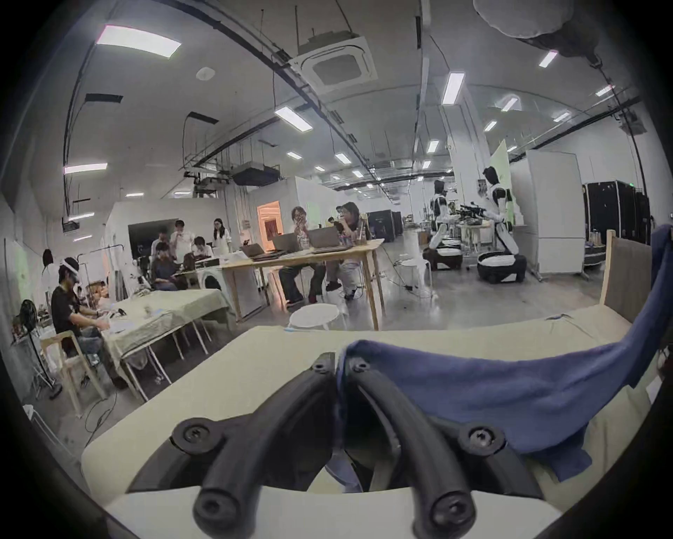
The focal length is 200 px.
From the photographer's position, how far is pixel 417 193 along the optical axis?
286.90 inches

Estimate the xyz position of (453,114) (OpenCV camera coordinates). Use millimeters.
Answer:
(3185, -4252, 3736)

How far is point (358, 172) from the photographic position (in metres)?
7.906

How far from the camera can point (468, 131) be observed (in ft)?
12.242

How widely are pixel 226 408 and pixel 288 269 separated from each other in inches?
88.00

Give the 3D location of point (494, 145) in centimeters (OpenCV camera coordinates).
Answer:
(601.2, -479.4, 506.6)

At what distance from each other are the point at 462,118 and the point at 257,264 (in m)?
6.104

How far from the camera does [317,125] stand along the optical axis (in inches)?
230.89

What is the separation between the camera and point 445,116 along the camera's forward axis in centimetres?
391.2

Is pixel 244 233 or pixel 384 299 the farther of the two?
pixel 244 233

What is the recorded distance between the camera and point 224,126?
4633 mm

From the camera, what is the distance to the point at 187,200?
542.3 cm

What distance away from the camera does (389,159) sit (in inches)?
307.54

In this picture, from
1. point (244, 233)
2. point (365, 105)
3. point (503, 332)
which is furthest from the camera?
point (244, 233)

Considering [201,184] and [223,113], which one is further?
[201,184]

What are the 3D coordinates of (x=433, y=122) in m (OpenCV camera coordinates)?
(3.368, -5.175, 5.202)

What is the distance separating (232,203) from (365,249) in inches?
274.42

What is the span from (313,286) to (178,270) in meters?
2.196

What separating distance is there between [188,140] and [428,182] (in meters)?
9.242

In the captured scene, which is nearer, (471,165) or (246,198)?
(471,165)

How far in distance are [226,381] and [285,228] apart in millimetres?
6752

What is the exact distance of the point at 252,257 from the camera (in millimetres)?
2136

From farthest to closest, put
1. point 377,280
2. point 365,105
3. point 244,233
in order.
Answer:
point 244,233
point 365,105
point 377,280
